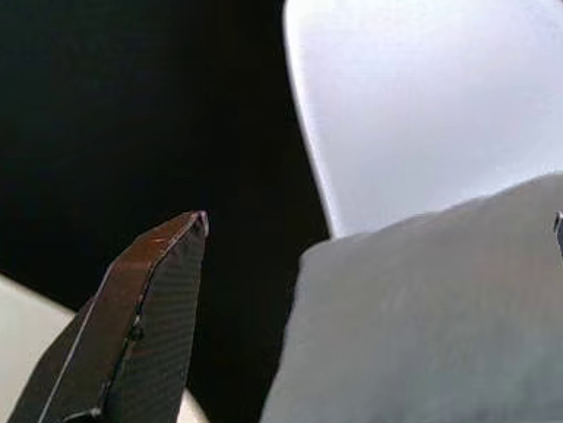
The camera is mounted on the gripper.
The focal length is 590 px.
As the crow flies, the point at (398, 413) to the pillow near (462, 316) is 10.9cm.
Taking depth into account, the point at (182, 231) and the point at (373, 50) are 61.2cm apart.
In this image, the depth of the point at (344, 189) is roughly 74.1cm.
